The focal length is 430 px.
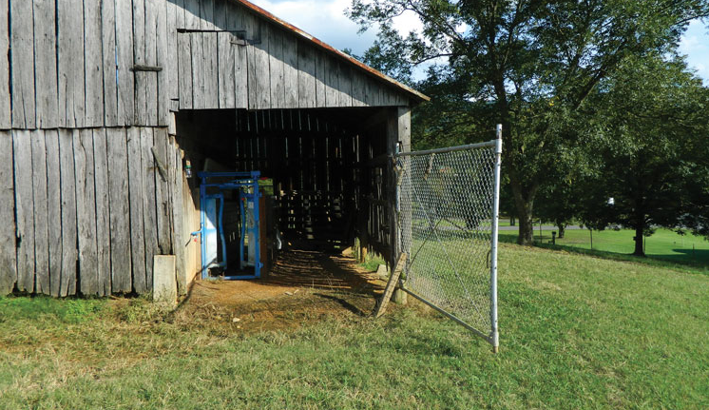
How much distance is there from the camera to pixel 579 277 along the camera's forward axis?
380 inches

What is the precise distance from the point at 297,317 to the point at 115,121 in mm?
3969

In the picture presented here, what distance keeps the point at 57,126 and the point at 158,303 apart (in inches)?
119

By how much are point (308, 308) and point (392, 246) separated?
5.77 ft

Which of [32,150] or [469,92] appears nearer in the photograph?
[32,150]

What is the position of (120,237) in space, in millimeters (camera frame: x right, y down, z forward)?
(-3562, 493, 6593)

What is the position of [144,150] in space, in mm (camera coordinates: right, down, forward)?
(-3149, -814, 6514)

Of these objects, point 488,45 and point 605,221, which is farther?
point 605,221

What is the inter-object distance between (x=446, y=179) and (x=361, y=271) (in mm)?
4483

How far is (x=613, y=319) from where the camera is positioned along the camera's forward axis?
624 centimetres

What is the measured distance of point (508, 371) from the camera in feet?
14.3

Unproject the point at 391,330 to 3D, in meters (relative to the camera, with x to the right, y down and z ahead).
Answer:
(0.48, 1.65, 5.61)

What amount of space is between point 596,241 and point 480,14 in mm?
32435

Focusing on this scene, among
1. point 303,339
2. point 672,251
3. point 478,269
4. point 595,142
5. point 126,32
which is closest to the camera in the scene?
point 303,339

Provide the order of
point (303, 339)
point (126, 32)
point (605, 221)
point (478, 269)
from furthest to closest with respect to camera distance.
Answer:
point (605, 221)
point (478, 269)
point (126, 32)
point (303, 339)

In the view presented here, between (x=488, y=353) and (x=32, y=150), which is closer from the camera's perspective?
(x=488, y=353)

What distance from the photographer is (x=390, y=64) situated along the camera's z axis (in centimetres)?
1826

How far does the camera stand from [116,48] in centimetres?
641

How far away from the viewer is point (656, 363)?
15.1 feet

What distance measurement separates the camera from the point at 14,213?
258 inches

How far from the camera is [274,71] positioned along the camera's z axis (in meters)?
6.68

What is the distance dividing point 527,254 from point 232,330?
10.8 m

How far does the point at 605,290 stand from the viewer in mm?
8244
